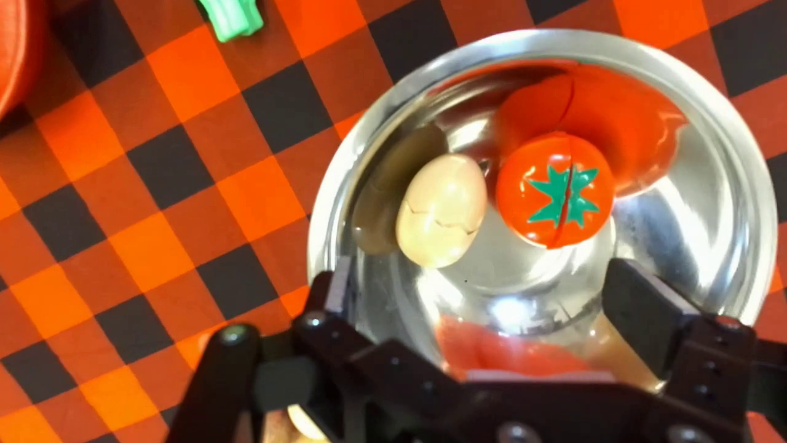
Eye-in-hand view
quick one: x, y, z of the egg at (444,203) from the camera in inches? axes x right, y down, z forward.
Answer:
(1.0, -0.4, 8.9)
